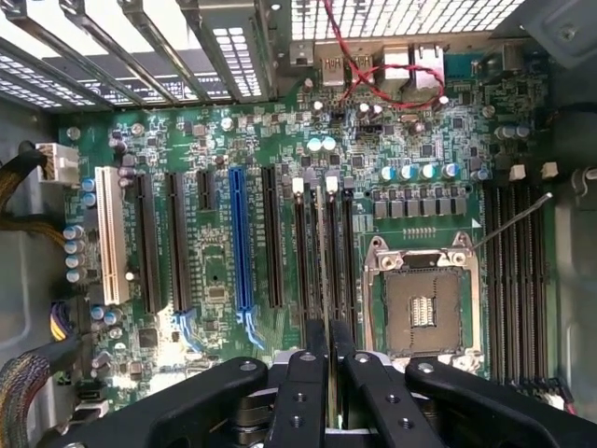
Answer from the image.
camera range to the point at (373, 331): 243 mm.
the point at (262, 128) z distance from camera: 240 mm.
Euclidean distance the point at (262, 128) to the point at (446, 259): 148 mm.
camera range to the point at (284, 386): 92 mm.
depth at the point at (156, 401): 84 mm.
depth order the point at (573, 63) vs the point at (81, 21) - farther: The point at (573, 63).
line length the point at (81, 21) to the point at (373, 331): 224 mm.
